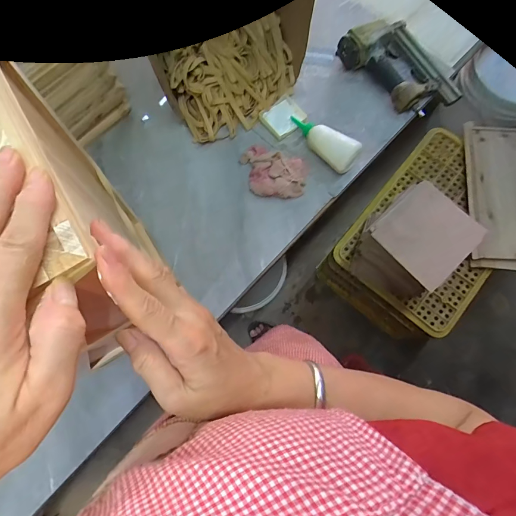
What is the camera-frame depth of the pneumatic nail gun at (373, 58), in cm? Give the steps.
Opposite edges: (353, 27), (424, 112)
Actual span across the view ≈ 23.2 cm
Span in pixels = sqrt((424 - 353)^2 + (112 - 27)^2) = 111 px
Focal length ≈ 350 px
Depth = focal length * actual span / span in pixels = 350 * 23.2 / 111 = 73.2 cm
